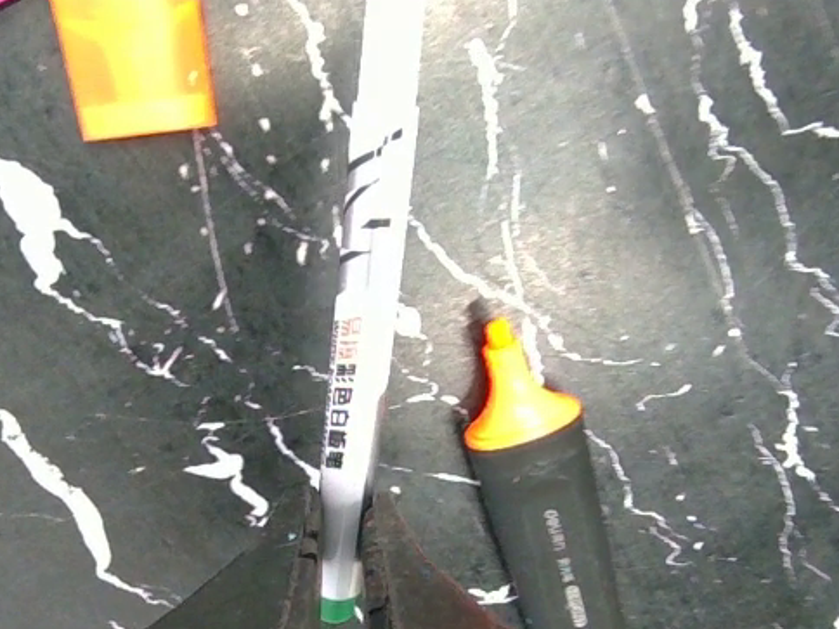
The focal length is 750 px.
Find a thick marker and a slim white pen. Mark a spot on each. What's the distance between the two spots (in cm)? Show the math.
Thick marker: pixel (545, 492), depth ≈ 17.4 cm
Slim white pen: pixel (370, 248), depth ≈ 11.8 cm
Gap in the image plane ≈ 6.1 cm
Depth gap = 17.4 - 11.8 = 5.6 cm
Straight-line distance = √(gap in the image plane² + depth gap²) = √(6.1² + 5.6²) = 8.3 cm
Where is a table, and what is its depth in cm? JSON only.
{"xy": [761, 248], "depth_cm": 17.3}
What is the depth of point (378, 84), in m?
0.109
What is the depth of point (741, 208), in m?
0.169
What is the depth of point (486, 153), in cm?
16.1
